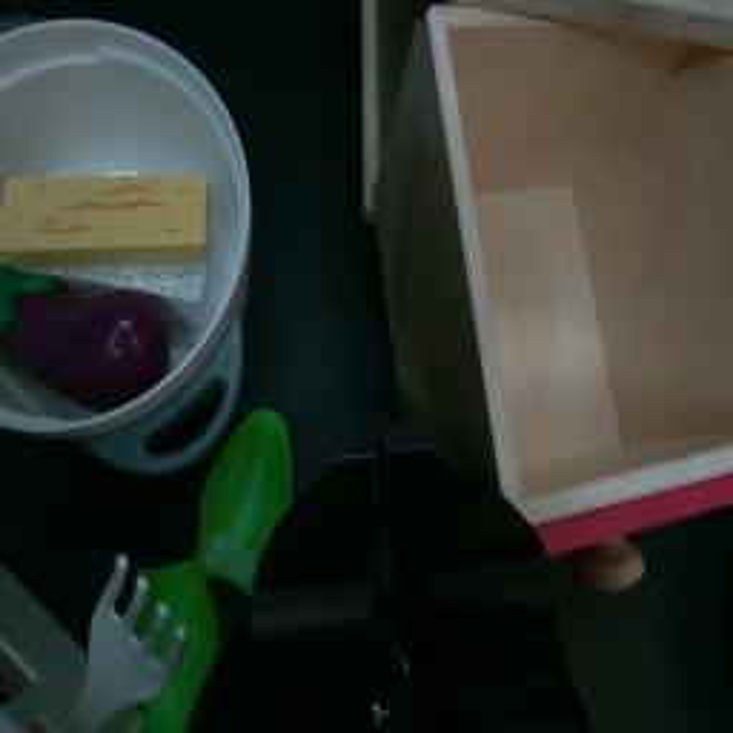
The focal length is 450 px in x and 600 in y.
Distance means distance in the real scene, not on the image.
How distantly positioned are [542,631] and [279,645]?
42 millimetres

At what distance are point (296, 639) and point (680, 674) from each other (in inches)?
8.07

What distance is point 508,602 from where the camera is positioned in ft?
0.235

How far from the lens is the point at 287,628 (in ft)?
0.230

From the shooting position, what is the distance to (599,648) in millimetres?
192

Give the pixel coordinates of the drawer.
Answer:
(559, 273)

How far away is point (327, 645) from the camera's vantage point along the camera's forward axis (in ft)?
0.231

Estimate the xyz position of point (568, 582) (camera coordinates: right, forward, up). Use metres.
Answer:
(0.088, 0.196, -0.070)

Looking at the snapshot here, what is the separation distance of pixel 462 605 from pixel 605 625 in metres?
0.162

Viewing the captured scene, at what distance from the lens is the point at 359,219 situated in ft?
0.703

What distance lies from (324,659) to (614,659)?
0.580ft

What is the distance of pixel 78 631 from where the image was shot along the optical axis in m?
0.166

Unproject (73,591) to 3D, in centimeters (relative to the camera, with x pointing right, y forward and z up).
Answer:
(-11.1, 16.8, -6.3)

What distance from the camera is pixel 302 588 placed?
71mm

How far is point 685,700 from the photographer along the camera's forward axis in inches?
7.59
